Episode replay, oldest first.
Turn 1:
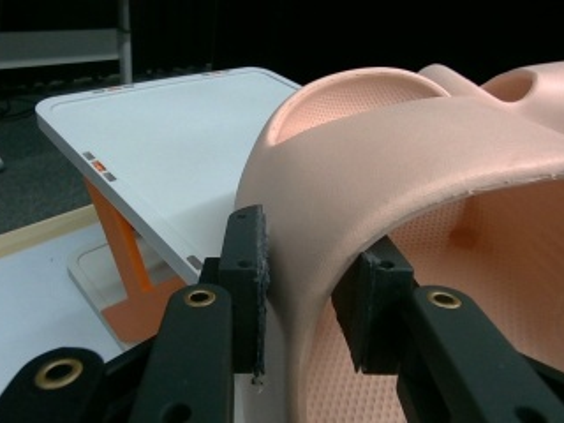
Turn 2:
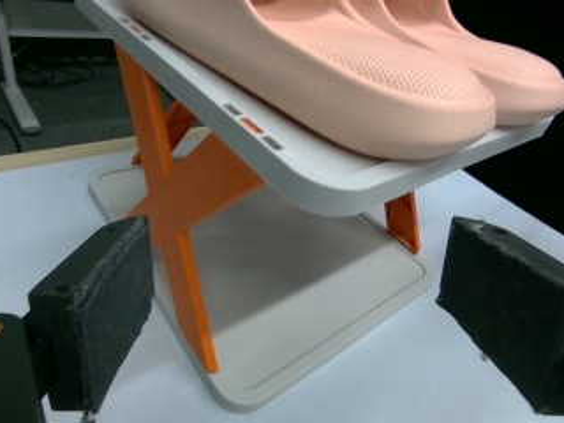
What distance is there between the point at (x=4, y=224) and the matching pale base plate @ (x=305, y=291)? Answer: 9.7 in.
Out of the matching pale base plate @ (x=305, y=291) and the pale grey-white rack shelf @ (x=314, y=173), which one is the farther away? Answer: The matching pale base plate.
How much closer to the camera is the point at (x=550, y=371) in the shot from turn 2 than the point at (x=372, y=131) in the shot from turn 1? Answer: 1.1 in.
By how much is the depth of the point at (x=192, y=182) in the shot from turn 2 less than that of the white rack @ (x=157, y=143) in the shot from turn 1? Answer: 2.7 in.
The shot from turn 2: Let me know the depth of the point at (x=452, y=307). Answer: 3.8 in.
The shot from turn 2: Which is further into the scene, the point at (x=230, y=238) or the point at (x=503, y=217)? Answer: The point at (x=503, y=217).
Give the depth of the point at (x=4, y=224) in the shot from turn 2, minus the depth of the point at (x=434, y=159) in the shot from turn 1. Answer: 8.3 in.
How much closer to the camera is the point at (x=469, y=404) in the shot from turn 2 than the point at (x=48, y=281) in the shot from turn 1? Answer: 2.8 in.
